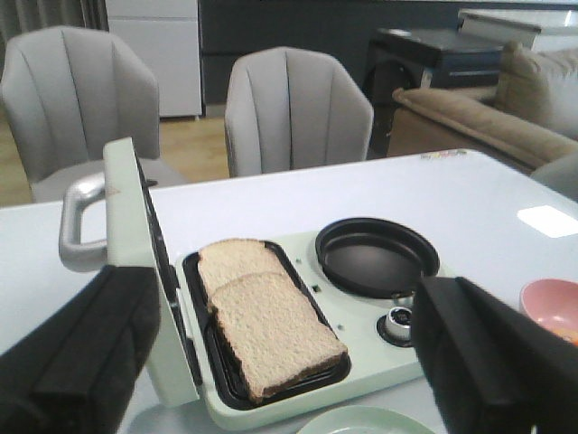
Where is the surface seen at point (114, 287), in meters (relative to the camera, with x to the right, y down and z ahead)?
(-0.038, 0.019, 0.096)

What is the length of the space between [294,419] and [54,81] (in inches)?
55.74

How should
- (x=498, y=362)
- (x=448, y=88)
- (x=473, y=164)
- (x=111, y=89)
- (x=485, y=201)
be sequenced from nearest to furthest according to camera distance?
(x=498, y=362) < (x=485, y=201) < (x=473, y=164) < (x=111, y=89) < (x=448, y=88)

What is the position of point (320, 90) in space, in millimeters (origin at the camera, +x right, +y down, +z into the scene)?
(97, -338, 1410)

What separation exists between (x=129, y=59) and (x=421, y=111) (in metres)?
1.160

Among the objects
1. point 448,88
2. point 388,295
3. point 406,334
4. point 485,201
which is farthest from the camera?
point 448,88

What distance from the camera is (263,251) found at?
1.943 ft

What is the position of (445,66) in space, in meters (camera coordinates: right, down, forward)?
(0.711, -0.595, 2.032)

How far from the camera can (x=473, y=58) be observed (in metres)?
2.048

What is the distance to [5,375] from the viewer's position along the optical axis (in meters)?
0.069

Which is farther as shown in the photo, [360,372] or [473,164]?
[473,164]

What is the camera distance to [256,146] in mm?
1366

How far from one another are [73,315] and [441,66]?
7.097 ft

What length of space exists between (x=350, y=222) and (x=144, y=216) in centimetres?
37.8

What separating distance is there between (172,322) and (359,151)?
1170 millimetres

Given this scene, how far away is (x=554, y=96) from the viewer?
1808 mm

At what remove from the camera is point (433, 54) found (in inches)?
80.84

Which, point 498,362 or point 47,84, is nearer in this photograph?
point 498,362

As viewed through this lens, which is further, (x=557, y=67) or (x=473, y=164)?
(x=557, y=67)

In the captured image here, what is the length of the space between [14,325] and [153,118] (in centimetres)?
114.0

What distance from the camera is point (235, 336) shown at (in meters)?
0.449

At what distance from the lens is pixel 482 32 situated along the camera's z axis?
8.027 ft

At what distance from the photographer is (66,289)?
612 millimetres
